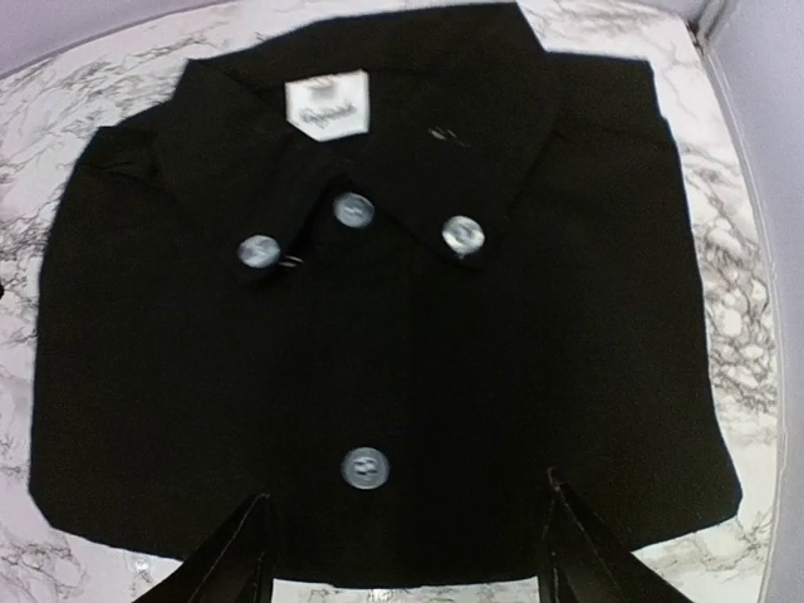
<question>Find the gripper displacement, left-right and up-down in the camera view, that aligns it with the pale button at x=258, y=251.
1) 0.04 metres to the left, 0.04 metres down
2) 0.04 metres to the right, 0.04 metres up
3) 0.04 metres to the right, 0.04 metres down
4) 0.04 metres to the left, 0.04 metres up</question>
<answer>4)</answer>
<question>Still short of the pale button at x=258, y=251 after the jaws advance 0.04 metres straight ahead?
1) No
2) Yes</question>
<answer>2)</answer>
